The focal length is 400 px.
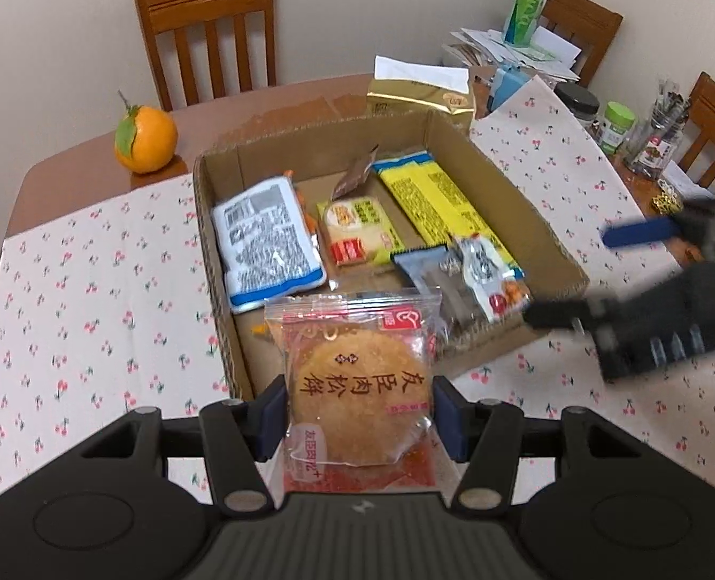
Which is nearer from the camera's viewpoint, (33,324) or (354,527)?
(354,527)

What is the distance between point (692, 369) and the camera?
302 mm

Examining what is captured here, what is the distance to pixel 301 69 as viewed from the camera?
116.6 cm

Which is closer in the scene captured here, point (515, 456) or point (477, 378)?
point (515, 456)

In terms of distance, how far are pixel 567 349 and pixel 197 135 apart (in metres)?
0.503

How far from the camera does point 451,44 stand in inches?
47.00

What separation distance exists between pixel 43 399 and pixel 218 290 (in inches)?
8.08

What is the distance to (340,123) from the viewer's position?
14.51 inches

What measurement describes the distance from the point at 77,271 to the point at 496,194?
0.421 m

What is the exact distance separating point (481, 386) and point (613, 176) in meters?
0.361

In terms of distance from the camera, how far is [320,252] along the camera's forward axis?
0.335 metres

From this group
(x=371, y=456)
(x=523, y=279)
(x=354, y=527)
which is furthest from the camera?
(x=523, y=279)

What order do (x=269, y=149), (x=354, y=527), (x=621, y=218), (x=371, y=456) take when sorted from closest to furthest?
1. (x=354, y=527)
2. (x=371, y=456)
3. (x=269, y=149)
4. (x=621, y=218)

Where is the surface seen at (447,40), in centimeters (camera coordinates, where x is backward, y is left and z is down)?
(-123.7, -33.1, -92.4)

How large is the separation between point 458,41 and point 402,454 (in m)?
1.530

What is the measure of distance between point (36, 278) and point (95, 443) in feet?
1.286

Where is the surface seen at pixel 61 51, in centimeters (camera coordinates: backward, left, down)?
(-74.6, 85.1, -68.2)

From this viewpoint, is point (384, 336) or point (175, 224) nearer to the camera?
point (384, 336)

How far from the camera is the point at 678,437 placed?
260 mm

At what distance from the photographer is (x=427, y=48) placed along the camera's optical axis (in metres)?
1.247

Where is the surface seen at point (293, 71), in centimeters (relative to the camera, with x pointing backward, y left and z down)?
(-116.1, 21.3, -71.8)

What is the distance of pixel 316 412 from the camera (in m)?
0.134

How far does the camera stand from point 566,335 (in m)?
0.322
